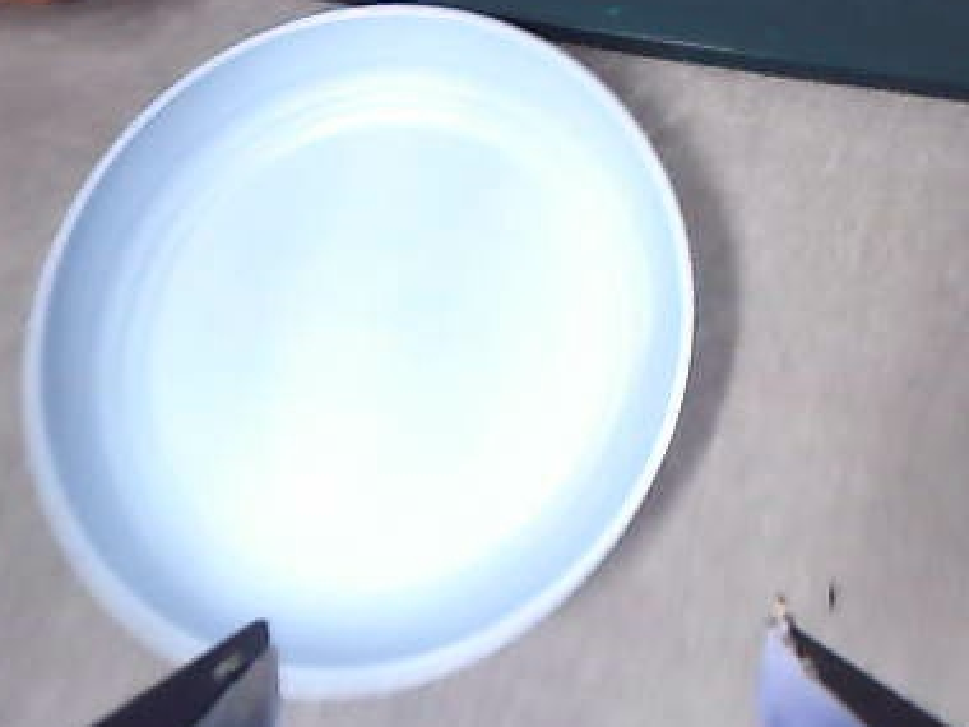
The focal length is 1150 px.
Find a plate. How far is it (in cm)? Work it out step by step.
Position in the image: (360, 320)
Edges: (51, 253), (666, 440)
Span in the image = sqrt((666 - 51)^2 + (440 - 253)^2) = 643 px
Real span ≈ 19.6 cm
Distance from the camera = focal length * real span / span in the image = 1150 * 19.6 / 643 = 35.1 cm
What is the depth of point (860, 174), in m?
0.33
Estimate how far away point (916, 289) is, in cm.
31.8
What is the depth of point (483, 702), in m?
0.32
